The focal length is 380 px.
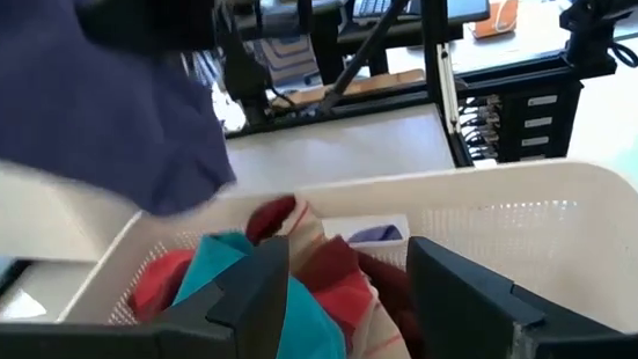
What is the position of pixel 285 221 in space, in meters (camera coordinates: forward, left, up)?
(0.232, 0.021, -0.026)

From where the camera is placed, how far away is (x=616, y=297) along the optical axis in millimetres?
194

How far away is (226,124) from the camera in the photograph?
82.1cm

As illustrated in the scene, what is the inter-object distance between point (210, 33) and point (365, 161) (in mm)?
454

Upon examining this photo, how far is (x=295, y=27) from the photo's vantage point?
8.64 inches

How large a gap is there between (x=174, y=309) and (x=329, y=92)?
698 mm

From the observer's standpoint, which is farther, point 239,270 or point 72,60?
point 72,60

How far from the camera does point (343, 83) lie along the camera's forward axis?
70.9 centimetres

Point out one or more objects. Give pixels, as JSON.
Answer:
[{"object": "purple garment", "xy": [68, 94]}]

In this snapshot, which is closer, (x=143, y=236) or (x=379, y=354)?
(x=379, y=354)

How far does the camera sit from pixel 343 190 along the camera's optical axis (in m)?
0.236

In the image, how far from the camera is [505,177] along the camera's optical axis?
21.5 cm

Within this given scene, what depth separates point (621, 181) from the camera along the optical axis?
0.610ft

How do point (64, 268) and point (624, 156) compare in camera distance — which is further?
point (624, 156)

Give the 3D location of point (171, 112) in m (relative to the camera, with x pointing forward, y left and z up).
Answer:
(0.178, 0.071, 0.032)

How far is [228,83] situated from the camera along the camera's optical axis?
73.7 cm

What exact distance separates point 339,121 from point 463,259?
2.213 ft

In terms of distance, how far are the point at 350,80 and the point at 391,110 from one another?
0.330ft
